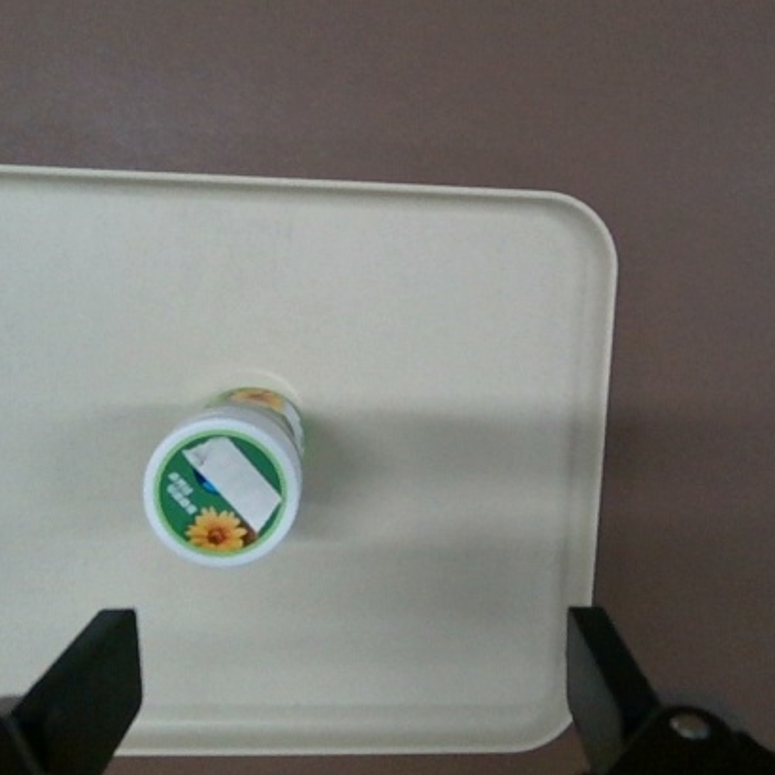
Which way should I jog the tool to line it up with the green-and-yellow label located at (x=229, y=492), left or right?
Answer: Confirmed: left.
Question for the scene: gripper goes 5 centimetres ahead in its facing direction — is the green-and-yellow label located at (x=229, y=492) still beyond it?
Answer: yes
